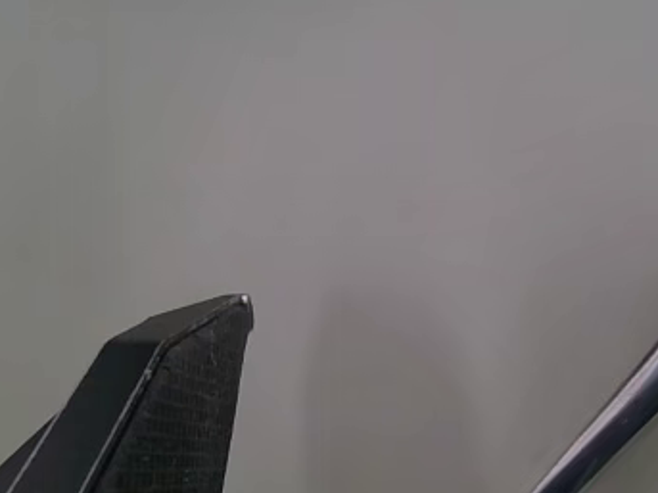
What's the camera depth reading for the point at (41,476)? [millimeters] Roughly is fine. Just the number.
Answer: 63
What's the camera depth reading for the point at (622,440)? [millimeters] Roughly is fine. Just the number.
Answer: 106
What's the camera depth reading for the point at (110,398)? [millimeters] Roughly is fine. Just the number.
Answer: 70
